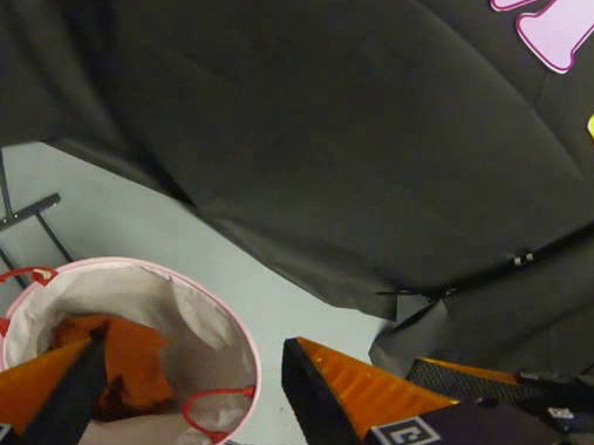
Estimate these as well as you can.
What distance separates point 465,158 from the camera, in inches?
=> 26.3 inches.
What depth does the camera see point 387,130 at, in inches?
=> 25.9 inches.
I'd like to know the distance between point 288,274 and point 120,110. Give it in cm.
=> 68.8 centimetres.
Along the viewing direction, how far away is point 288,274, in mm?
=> 1083 millimetres.
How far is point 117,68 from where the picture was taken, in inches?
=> 26.4 inches.
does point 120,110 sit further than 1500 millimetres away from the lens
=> No.
